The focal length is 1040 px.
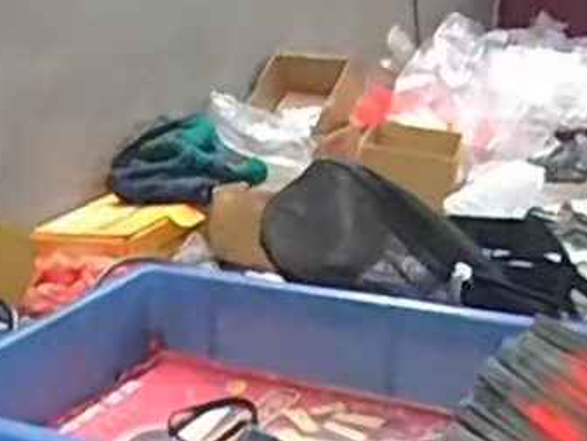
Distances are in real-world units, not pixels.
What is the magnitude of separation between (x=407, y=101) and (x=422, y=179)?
12.93 inches

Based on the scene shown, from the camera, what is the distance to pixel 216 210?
104.6 centimetres

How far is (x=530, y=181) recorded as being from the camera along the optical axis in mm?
1034

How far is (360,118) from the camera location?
1787 millimetres

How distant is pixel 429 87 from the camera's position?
60.86 inches

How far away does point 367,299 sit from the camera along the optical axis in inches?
30.09

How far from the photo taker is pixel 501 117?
1.56 m

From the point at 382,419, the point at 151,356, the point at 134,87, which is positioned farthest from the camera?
the point at 134,87

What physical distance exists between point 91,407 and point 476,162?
0.77 m

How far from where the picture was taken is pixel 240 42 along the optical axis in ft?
5.12

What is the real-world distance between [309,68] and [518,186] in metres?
0.49

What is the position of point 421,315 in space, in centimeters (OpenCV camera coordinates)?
(8.8, 6.6, 74.9)

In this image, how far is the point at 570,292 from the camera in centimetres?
96.9

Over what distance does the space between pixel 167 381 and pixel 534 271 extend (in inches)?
14.36

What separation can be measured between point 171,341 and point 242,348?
0.196 feet

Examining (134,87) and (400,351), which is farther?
(134,87)

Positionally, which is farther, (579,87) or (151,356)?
(579,87)

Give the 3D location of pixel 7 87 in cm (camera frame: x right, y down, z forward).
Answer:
(-28.5, -13.3, 100.9)

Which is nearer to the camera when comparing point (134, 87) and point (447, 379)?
point (447, 379)

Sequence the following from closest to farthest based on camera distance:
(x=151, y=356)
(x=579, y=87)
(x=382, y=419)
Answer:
(x=382, y=419), (x=151, y=356), (x=579, y=87)

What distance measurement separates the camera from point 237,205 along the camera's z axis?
3.412ft

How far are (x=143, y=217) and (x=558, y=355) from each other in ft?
1.64

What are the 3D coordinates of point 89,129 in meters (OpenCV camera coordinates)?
(-0.227, -0.102, 1.134)
